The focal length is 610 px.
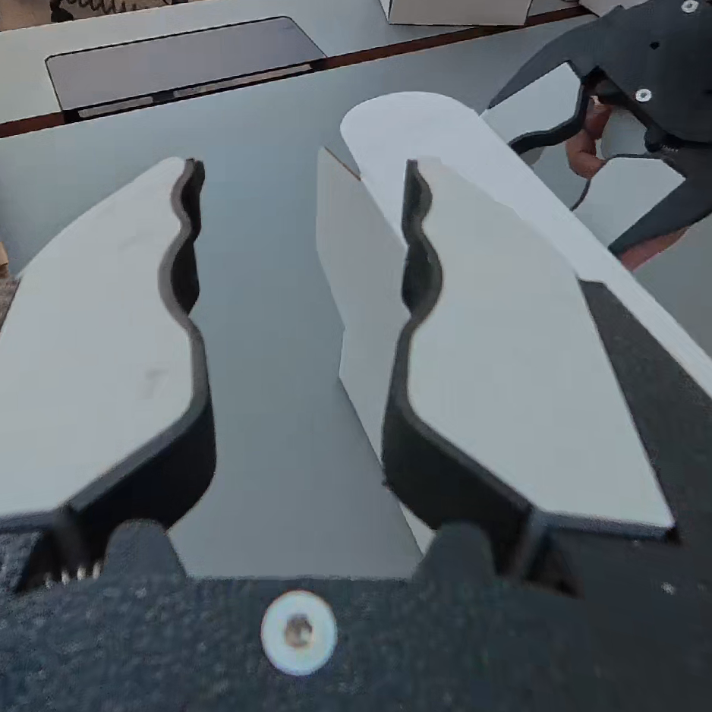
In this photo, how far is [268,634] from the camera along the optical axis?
5.6cm

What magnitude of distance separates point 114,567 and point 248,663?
1.6 centimetres

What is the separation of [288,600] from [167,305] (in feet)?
0.14

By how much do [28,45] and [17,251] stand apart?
0.28 metres

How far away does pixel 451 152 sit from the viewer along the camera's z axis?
221mm

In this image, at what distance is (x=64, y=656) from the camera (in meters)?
0.05

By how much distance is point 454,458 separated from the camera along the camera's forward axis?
0.07m

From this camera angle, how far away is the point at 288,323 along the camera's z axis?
382mm

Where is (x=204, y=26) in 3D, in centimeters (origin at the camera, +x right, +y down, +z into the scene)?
(-15.7, -34.2, 56.6)

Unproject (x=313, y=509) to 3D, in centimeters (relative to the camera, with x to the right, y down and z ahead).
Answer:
(-2.3, 7.0, 32.6)

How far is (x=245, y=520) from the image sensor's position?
0.32m

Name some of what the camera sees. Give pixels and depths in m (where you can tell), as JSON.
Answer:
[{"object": "side wall", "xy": [352, 274], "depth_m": 0.278}, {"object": "cable hatch", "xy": [182, 61]}]

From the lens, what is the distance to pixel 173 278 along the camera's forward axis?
0.295ft

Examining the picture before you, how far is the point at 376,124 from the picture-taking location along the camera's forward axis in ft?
0.77
